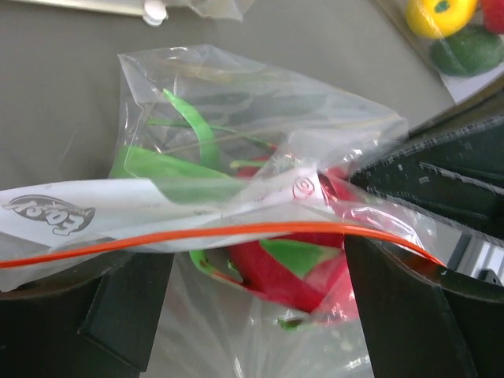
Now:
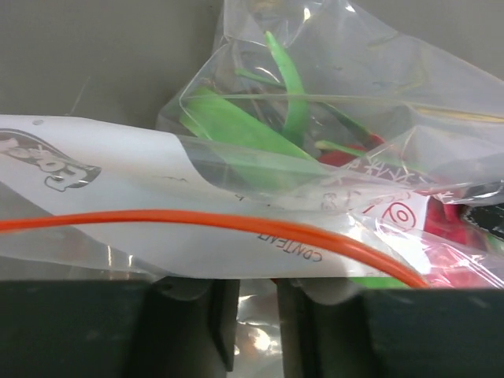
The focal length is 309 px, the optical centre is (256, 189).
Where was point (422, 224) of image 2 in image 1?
[322, 194]
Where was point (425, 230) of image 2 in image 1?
[325, 198]
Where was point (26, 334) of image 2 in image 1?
on the gripper
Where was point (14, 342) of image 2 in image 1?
on the gripper
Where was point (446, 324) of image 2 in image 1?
on the gripper
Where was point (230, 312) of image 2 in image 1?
on the gripper
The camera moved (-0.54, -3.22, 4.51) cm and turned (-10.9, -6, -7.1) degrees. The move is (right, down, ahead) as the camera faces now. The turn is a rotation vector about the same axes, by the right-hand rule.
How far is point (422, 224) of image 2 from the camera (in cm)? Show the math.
In image 1: (322, 194)
Lens distortion: small
Without the rotation = (322, 194) rotated by (10.9, 6, 7.1) degrees = (360, 145)
Shift in y = 145 - 224 = -79 px
Pixels from centre = 145 - 189 = -44 px
Depth = (focal length × move down - pixels from centre × move ahead) / shift = (309 × (-3.22) - (-44) × 4.51) / (-79) = (-994.98 - (-198.44)) / (-79) = -796.54 / (-79) = 10.1 cm
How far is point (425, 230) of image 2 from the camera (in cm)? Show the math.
In image 1: (325, 198)
Lens distortion: small
Without the rotation = (325, 198) rotated by (10.9, 6, 7.1) degrees = (363, 149)
Shift in y = 149 - 230 = -81 px
Pixels from centre = 149 - 189 = -40 px
Depth = (focal length × move down - pixels from centre × move ahead) / shift = (309 × (-3.22) - (-40) × 4.51) / (-81) = (-994.98 - (-180.4)) / (-81) = -814.58 / (-81) = 10.1 cm
